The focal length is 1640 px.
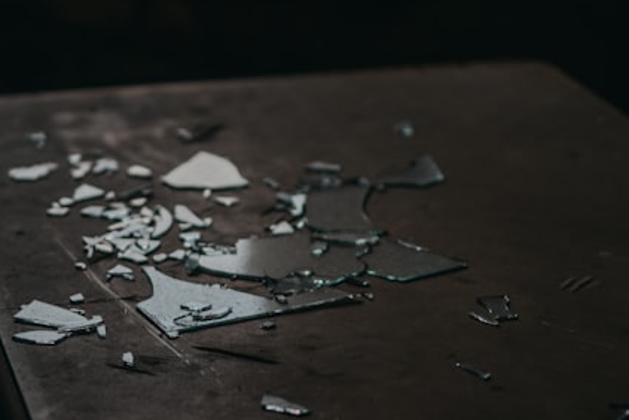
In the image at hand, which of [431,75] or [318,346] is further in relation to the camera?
[431,75]

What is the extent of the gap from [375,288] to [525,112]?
2.10 feet

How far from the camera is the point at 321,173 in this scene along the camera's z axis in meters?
1.92

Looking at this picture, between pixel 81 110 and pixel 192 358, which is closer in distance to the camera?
pixel 192 358

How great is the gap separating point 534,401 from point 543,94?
0.94 m

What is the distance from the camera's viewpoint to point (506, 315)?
5.01ft

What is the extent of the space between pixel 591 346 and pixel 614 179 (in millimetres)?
478

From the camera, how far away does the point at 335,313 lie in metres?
1.54

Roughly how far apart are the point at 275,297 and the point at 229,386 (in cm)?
20

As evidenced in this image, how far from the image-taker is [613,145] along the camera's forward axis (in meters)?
2.04

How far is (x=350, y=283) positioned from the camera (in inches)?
63.2

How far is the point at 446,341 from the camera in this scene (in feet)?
4.83

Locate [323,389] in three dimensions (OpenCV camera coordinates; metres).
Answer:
(0.01, 0.15, 1.38)

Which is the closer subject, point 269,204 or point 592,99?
point 269,204

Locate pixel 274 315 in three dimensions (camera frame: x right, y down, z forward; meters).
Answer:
(-0.04, 0.10, 1.52)

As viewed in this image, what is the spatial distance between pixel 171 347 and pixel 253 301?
0.42 feet

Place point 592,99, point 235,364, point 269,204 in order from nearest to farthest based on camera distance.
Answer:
point 235,364, point 269,204, point 592,99

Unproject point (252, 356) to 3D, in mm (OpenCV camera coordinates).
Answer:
(-55, 129, 1437)

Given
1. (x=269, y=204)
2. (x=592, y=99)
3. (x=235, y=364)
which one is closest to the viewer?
(x=235, y=364)

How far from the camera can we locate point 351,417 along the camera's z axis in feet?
4.38

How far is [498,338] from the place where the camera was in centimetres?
148

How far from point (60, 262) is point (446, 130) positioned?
25.2 inches

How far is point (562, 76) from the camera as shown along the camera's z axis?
234 cm
